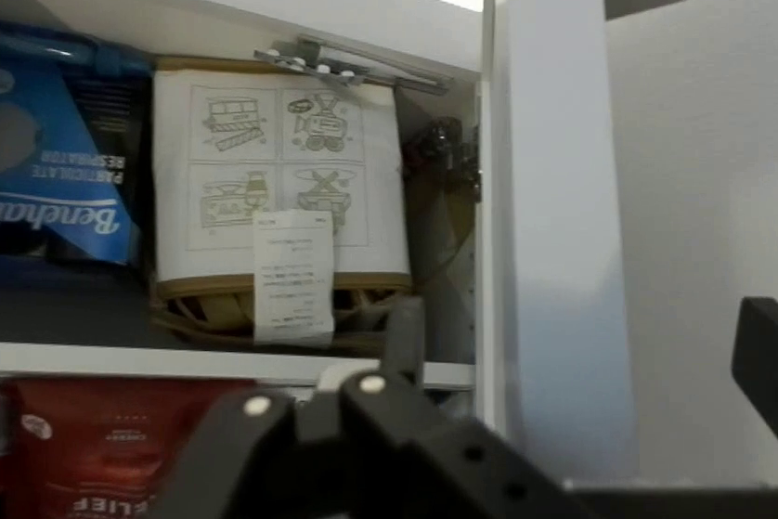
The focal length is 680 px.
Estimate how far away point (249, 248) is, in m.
0.484
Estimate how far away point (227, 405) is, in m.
0.110
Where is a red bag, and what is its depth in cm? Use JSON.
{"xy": [101, 428], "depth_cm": 45.3}
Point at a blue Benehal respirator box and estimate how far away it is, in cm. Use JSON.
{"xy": [40, 210], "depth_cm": 50.4}
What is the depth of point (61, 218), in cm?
50.6
